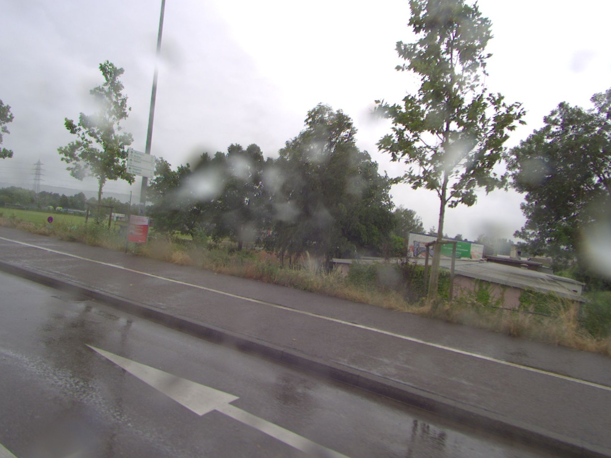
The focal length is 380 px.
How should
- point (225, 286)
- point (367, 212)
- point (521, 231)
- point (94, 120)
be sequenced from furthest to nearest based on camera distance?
point (367, 212) > point (521, 231) > point (94, 120) > point (225, 286)

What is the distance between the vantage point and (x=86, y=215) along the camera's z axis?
15.0m

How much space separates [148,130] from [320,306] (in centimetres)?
886

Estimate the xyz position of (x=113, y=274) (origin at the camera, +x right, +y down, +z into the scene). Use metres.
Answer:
(-4.40, 1.01, 8.45)

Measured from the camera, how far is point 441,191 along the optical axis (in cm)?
877

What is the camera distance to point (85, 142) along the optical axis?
15.2 meters

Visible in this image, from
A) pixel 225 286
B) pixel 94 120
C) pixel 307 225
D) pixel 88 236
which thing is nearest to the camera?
pixel 225 286

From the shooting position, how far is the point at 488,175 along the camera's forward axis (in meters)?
8.70

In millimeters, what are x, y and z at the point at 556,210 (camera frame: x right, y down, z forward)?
(19020, -1367, 29330)

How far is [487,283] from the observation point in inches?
700

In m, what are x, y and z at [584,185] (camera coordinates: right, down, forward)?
(18.96, -2.84, 26.45)

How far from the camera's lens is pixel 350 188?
140 ft

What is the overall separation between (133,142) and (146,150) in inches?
205

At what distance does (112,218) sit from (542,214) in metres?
28.4

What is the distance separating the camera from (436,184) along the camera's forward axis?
8241mm

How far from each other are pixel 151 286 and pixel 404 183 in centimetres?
648

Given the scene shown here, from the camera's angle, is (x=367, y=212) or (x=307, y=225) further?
(x=367, y=212)

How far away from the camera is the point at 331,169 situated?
1582 inches

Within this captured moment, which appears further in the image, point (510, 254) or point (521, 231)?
point (510, 254)

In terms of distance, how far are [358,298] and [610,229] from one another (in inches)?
1034

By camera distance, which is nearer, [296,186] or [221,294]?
[221,294]

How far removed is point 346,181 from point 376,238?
1606 centimetres

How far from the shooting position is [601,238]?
91.7 ft
